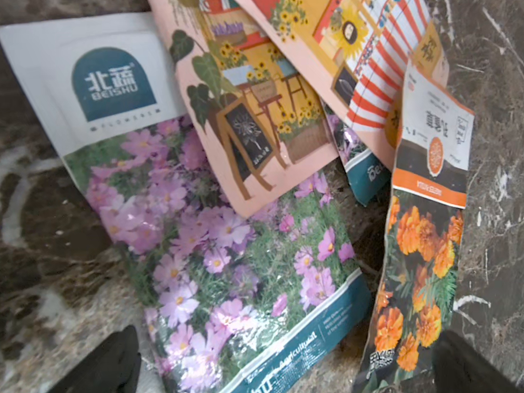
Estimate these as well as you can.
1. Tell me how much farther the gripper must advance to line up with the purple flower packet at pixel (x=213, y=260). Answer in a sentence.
The approach depth from the fingertips to the purple flower packet at pixel (x=213, y=260) is about 4.3cm.
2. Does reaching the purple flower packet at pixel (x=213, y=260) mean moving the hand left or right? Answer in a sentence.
In this image, the purple flower packet at pixel (x=213, y=260) sits on the gripper's left.
